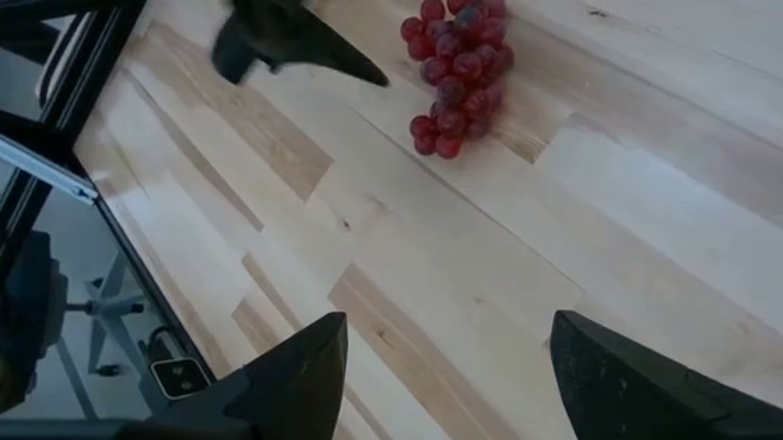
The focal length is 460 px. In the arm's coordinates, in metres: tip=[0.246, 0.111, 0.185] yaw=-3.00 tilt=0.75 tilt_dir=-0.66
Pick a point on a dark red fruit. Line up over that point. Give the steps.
Dark red fruit: pixel (411, 27)
Where the gripper would land: (606, 330)
Error right in the picture ≈ -0.110 m
Error up in the picture ≈ 0.215 m
Picture right, in the arm's axes = (cos(yaw), sin(yaw)) = (cos(-3.00), sin(-3.00)) = (-0.990, -0.141)
Picture up, in the arm's axes = (-sin(yaw), cos(yaw)) = (0.141, -0.990)
Move = error right × picture right + error up × picture up = -0.110 × (-0.990, -0.141) + 0.215 × (0.141, -0.990) = (0.139, -0.197) m
Goal = tip + move = (0.246, 0.111) + (0.139, -0.197) = (0.385, -0.086) m
Distance to move = √(0.139² + (-0.197)²) = 0.241 m
Already lined up (within 0.02 m)? 0.241 ≥ 0.02, so no
